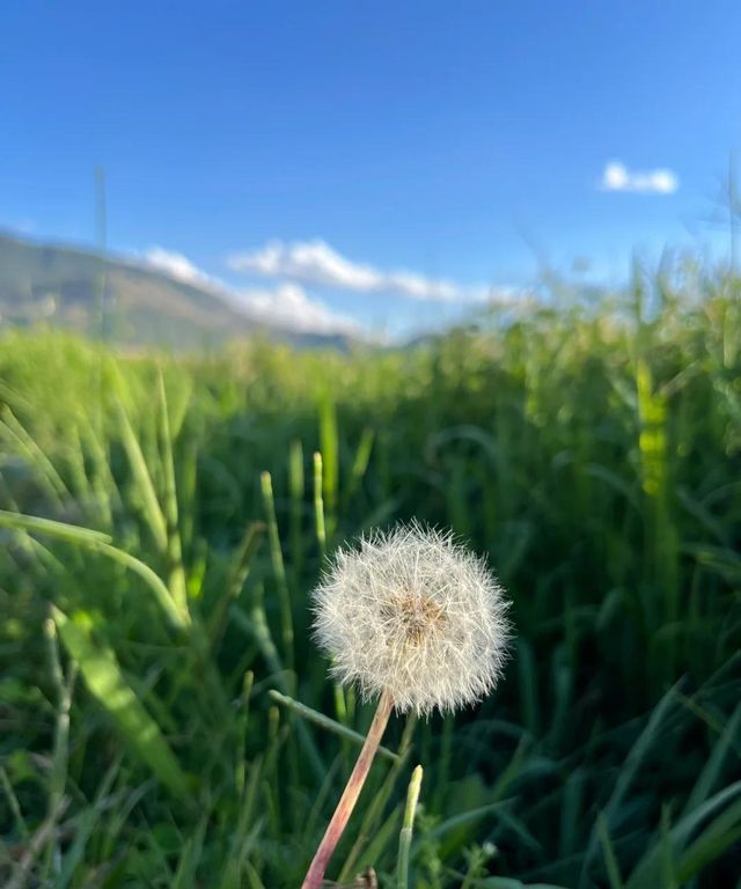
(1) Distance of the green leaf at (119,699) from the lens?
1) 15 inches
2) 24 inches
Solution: 1
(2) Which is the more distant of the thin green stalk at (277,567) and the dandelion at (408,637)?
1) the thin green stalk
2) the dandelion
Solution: 1
